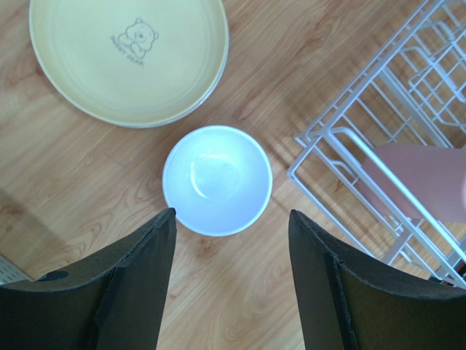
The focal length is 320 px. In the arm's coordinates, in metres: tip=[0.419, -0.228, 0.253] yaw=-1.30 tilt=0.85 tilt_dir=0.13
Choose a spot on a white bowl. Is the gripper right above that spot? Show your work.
White bowl: pixel (217, 173)
Spot straight below the gripper: (203, 185)
Offset right in the image ≈ 0.015 m
Offset up in the image ≈ 0.014 m
Image right, in the arm's axes = (cos(yaw), sin(yaw)) = (cos(-1.30), sin(-1.30)) = (0.267, -0.964)
Image up, in the arm's axes = (-sin(yaw), cos(yaw)) = (0.964, 0.267)
Move = offset right × image right + offset up × image up = 0.015 × (0.267, -0.964) + 0.014 × (0.964, 0.267) = (0.018, -0.011) m
Target = tip + move = (0.419, -0.228) + (0.018, -0.011) = (0.437, -0.239) m
Distance to move = √(0.018² + (-0.011)²) = 0.021 m
Lined up (within 0.02 m)? 0.021 ≥ 0.02, so no
